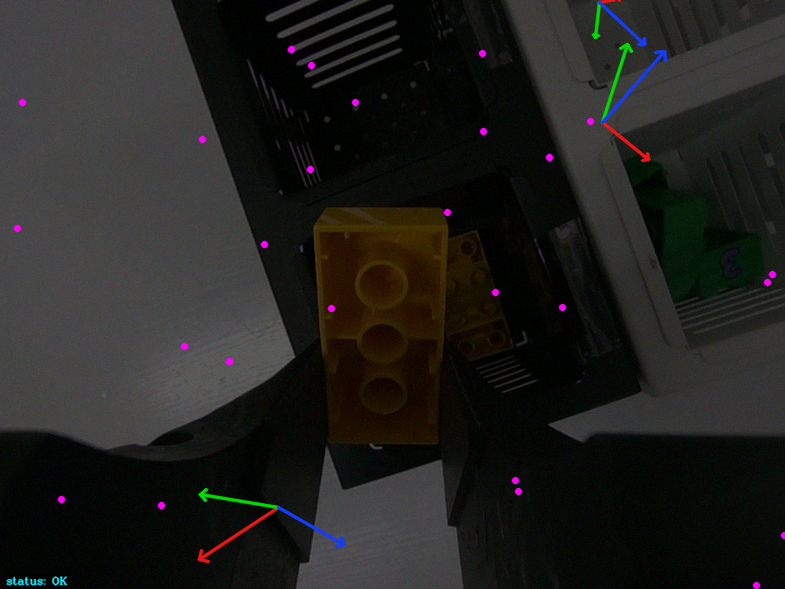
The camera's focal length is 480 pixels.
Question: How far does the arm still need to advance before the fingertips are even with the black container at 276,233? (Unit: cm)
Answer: 4.1 cm

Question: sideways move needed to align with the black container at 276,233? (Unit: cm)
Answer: left: 3.8 cm

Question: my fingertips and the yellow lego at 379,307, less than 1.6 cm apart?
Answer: no

